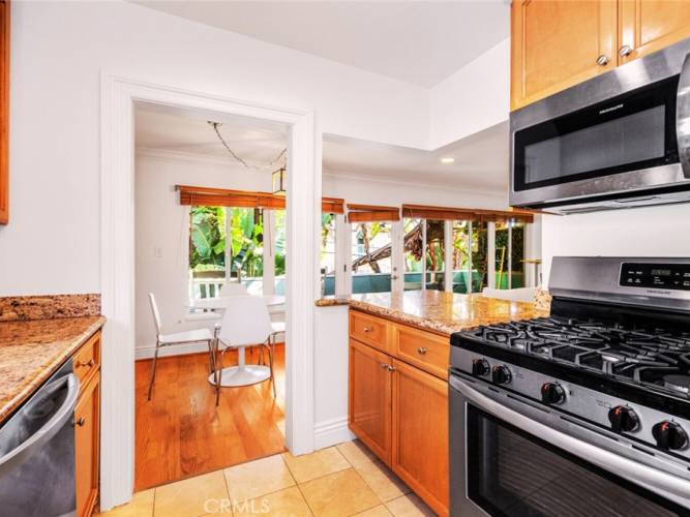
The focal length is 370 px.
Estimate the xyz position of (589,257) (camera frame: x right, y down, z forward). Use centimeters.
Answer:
(98, 0, 145)

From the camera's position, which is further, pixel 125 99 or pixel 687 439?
pixel 125 99

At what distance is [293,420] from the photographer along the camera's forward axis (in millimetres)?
2152

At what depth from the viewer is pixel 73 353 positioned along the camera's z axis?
1303mm

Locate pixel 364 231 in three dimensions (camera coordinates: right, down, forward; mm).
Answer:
(312, -425, 5697)

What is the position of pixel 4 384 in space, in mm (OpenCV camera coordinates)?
(-772, 286, 859)

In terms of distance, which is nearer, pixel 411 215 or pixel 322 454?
pixel 322 454

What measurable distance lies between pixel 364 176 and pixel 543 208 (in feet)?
13.2

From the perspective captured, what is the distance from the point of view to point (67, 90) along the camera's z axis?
171 cm

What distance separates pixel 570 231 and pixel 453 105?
1154mm

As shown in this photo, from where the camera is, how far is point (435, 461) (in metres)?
1.52

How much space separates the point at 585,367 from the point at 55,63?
2.36 m

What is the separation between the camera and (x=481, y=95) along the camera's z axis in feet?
6.94

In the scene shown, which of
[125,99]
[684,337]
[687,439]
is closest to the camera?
[687,439]

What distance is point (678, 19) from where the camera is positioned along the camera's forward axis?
1.05 metres

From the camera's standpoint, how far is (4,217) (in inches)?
62.7

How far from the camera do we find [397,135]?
2471 millimetres

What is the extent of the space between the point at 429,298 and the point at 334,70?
5.07ft

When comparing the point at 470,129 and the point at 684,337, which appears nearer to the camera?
the point at 684,337

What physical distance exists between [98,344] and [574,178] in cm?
207

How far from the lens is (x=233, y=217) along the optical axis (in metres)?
4.78

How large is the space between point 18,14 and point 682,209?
2799 mm

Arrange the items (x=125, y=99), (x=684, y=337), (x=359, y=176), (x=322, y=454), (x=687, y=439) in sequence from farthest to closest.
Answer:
1. (x=359, y=176)
2. (x=322, y=454)
3. (x=125, y=99)
4. (x=684, y=337)
5. (x=687, y=439)
